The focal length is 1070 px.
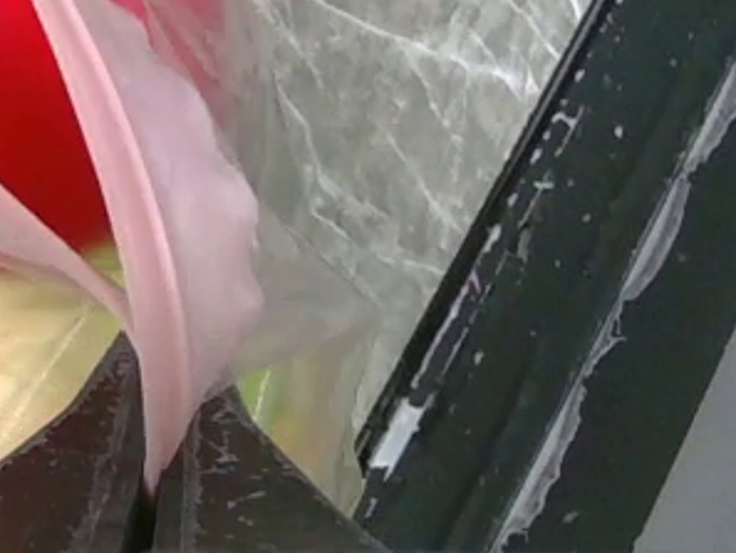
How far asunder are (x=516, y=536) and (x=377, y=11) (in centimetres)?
22.3

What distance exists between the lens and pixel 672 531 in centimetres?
47.4

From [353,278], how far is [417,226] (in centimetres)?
3.6

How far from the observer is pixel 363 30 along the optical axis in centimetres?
44.7

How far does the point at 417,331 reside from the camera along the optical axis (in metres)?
0.448

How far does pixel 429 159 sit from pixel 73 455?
0.370 metres

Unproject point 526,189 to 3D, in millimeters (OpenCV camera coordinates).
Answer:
(65, -37, 465)

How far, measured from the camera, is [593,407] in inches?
18.34

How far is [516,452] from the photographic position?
0.456m

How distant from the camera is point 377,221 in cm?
44.5

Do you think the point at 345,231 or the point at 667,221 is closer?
the point at 345,231

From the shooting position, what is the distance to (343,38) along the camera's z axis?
1.458 ft

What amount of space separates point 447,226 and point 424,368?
0.059 meters

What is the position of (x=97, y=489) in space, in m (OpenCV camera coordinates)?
(-0.022, 0.017, 0.086)

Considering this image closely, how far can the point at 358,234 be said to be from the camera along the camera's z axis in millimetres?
442

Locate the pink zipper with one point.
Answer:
(179, 204)

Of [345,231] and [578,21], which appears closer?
[345,231]
